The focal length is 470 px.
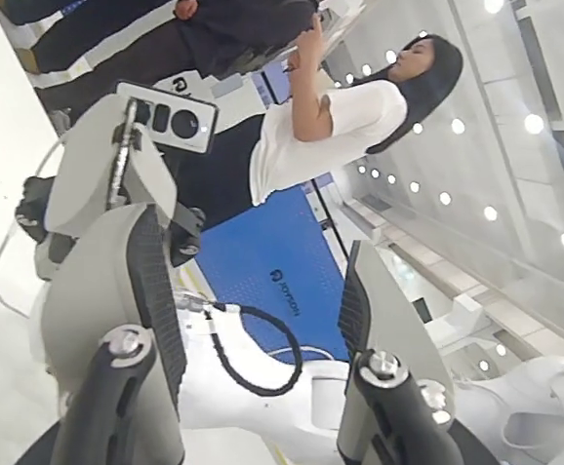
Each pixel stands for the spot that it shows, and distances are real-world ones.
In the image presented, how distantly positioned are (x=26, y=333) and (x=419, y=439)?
0.443 meters

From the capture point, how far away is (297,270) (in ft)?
11.225

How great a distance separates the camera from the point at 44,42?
7.369 feet

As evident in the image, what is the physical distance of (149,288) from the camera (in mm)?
107

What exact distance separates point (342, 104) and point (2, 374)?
1156 mm

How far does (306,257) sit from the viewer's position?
11.146 ft

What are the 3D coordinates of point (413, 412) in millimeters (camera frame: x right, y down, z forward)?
(23, 32, 80)

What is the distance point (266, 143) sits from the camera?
142.9cm

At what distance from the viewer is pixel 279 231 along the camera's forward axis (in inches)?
131.85

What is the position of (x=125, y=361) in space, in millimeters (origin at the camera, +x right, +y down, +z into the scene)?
(-29, 24, 86)

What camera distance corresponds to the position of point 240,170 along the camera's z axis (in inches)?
59.59

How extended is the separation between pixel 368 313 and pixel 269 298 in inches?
133.75

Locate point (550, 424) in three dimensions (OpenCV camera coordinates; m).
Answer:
(0.282, 0.201, 0.477)

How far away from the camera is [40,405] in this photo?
15.84 inches

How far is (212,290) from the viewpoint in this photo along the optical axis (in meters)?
3.458
